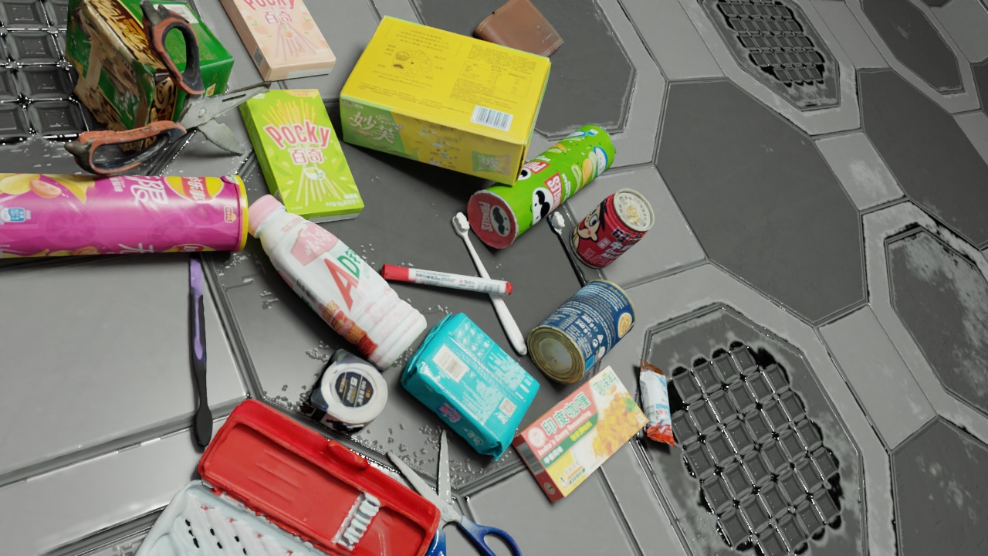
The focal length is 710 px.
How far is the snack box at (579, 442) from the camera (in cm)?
76.0
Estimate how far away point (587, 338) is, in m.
0.75
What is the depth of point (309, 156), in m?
0.74
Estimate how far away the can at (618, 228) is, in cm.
87.8
